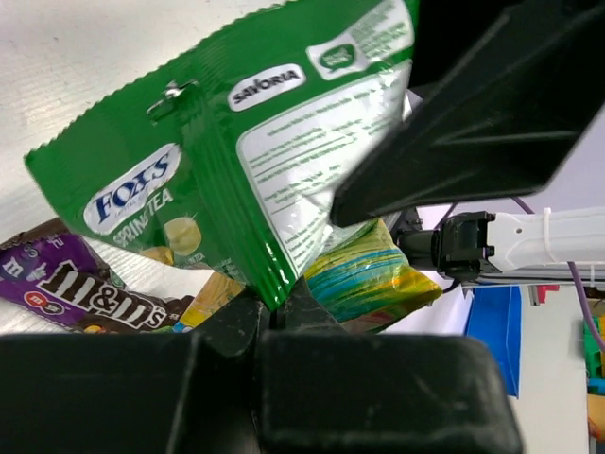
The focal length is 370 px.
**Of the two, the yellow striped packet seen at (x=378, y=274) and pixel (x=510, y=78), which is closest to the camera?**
pixel (x=510, y=78)

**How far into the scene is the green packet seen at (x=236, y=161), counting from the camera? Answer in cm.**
10

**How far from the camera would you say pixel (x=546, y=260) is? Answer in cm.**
44

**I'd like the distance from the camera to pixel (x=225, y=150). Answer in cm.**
10

